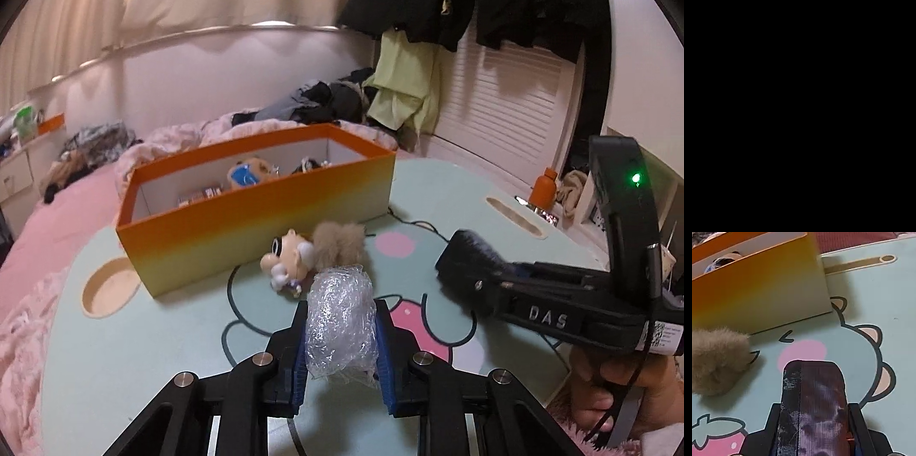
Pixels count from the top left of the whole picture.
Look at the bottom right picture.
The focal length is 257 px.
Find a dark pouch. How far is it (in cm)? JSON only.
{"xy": [814, 430], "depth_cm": 8.1}
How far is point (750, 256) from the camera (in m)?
0.166
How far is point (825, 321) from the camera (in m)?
0.198
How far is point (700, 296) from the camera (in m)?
0.183
